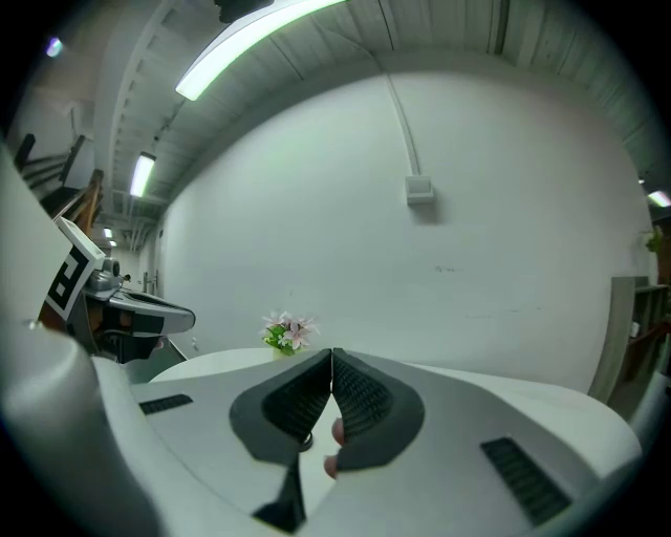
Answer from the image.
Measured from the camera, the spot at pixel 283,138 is 29.4 in away.
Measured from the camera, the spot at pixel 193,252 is 45.1 in away.
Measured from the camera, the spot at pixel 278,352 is 16.4 in away.
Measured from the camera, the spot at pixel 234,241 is 33.8 in away.
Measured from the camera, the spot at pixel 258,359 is 19.1 in away.
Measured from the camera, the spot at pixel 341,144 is 23.5 in away.
